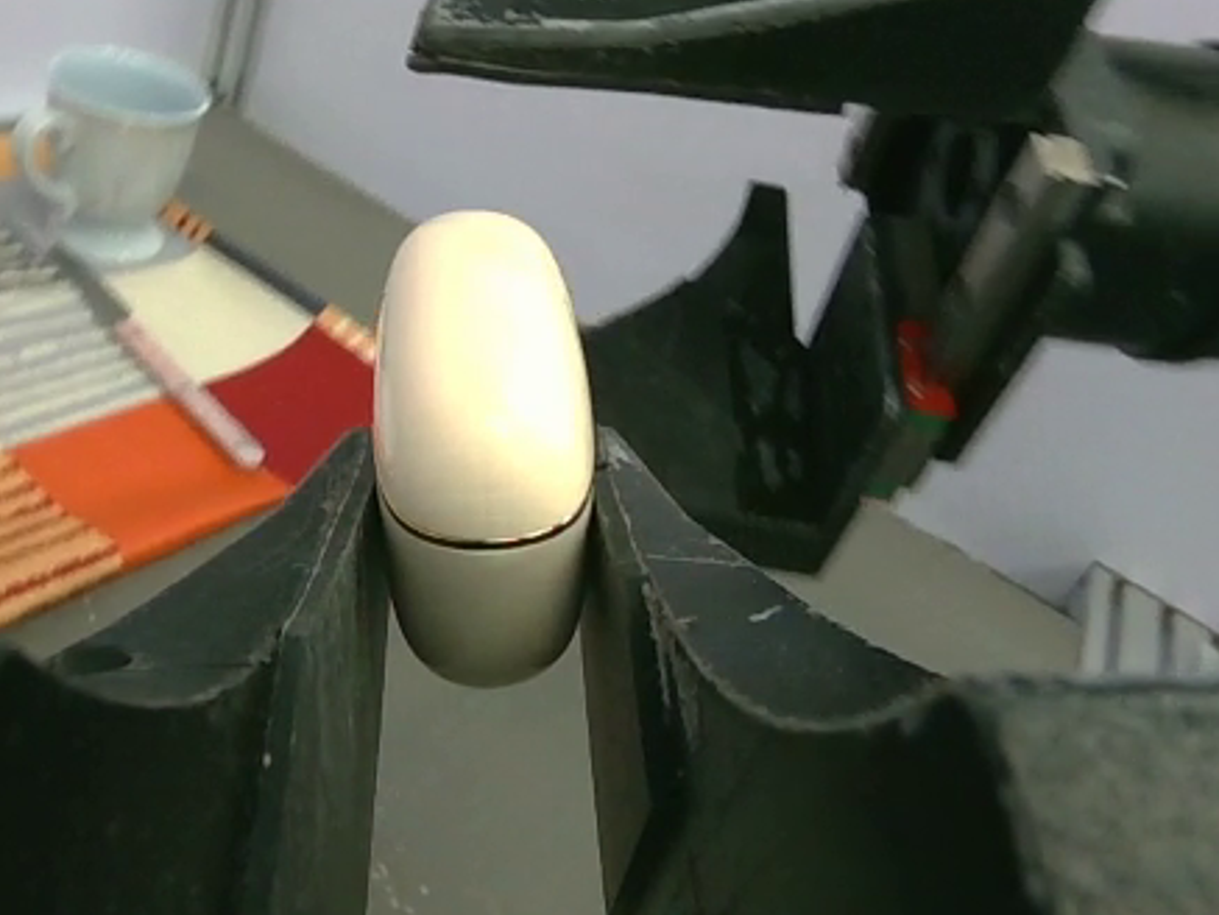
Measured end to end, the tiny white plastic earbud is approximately 0.052 metres.
